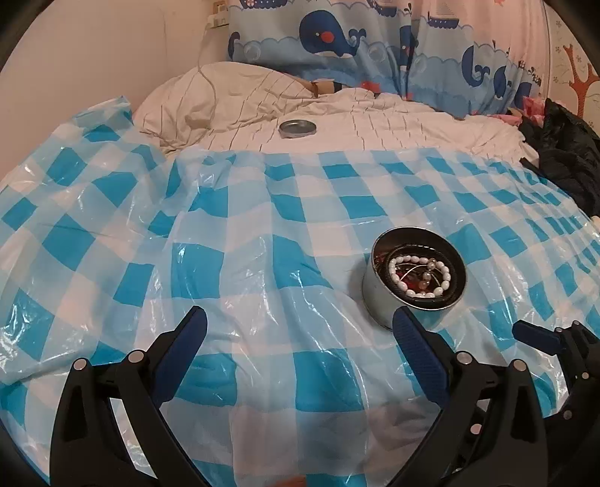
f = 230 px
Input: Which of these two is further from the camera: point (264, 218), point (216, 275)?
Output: Point (264, 218)
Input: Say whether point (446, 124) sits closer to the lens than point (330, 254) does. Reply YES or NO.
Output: NO
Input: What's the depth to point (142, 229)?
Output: About 25.1 cm
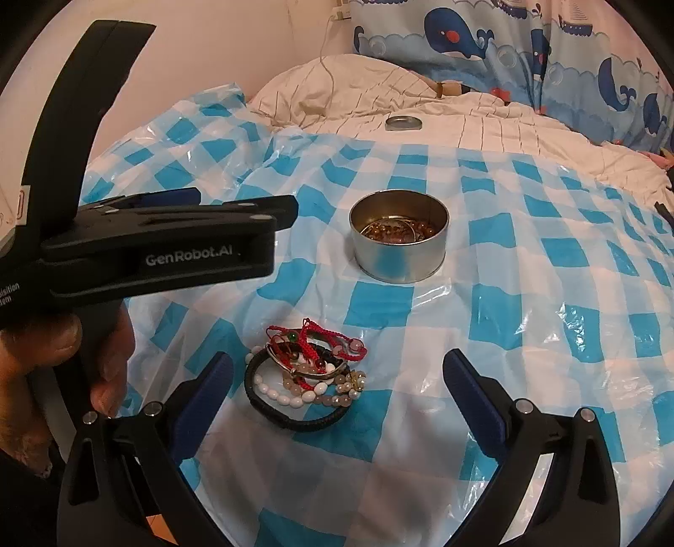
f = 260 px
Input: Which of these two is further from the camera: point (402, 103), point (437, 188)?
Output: Point (402, 103)
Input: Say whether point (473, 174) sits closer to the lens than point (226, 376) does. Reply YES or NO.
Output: NO
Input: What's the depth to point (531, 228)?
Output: About 25.0 cm
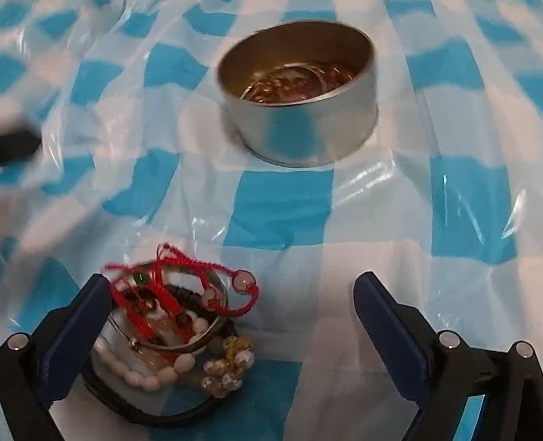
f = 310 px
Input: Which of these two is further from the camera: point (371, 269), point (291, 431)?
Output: Point (371, 269)
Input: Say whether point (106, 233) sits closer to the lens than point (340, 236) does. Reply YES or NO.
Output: NO
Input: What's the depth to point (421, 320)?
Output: About 8.3 cm
